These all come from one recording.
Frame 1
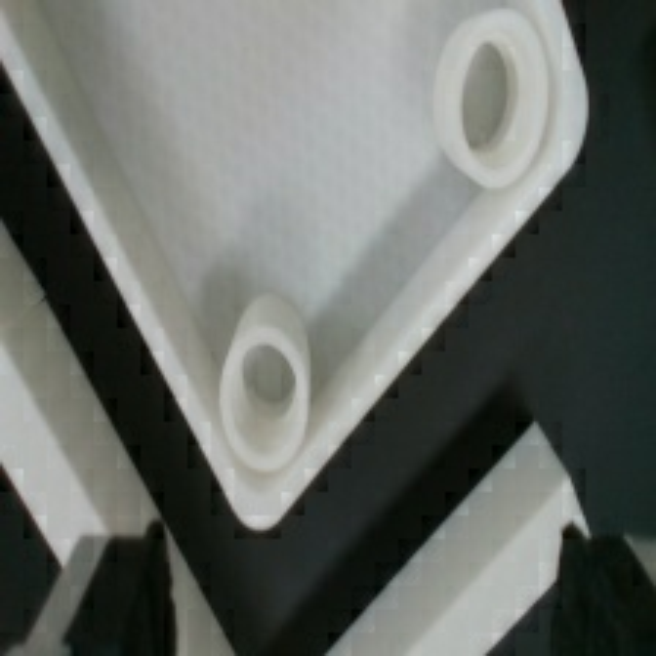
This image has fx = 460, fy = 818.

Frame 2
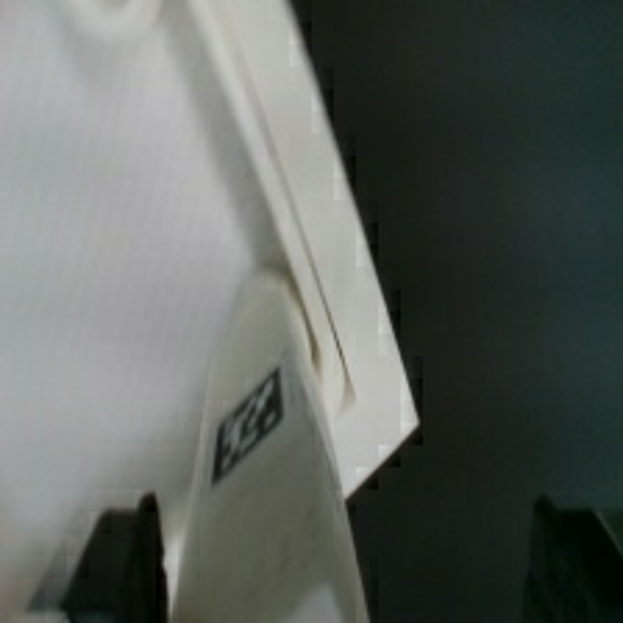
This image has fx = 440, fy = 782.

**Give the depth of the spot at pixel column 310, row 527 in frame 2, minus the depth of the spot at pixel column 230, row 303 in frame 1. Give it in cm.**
-11.2cm.

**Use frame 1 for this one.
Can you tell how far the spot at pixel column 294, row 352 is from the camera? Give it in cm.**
17.1cm.

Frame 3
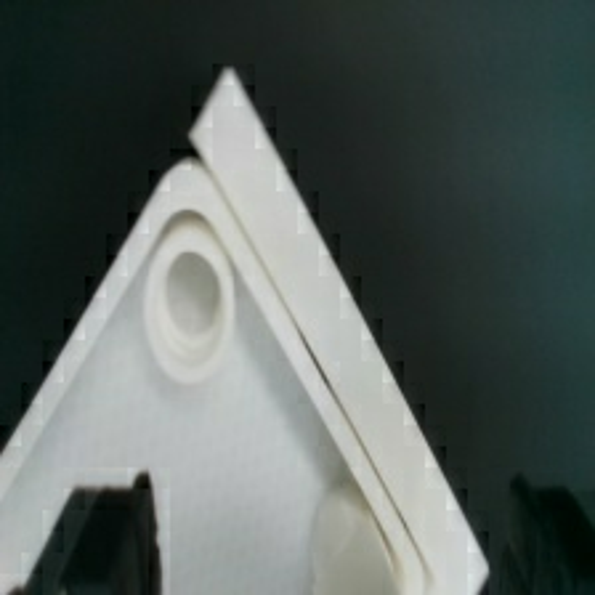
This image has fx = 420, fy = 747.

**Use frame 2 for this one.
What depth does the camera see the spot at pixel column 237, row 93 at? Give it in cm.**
15.7cm.

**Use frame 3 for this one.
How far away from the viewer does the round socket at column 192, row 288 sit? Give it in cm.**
17.8cm.

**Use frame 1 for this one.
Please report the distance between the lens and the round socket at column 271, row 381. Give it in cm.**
19.7cm.

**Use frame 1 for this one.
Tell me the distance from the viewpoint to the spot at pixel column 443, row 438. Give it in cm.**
20.6cm.

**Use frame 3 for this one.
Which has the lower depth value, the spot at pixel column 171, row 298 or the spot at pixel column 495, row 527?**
The spot at pixel column 171, row 298.

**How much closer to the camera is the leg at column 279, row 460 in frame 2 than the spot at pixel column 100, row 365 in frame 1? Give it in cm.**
9.5cm.

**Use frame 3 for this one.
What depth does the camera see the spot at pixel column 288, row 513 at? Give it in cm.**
20.2cm.

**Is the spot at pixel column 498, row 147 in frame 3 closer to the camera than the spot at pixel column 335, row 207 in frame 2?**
No.

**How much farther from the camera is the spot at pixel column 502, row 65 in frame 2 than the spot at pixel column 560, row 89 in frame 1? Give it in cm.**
4.3cm.

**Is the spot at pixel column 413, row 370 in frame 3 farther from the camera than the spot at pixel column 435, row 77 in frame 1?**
Yes.

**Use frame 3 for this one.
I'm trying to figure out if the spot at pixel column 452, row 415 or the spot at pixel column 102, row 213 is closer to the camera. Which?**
The spot at pixel column 102, row 213.

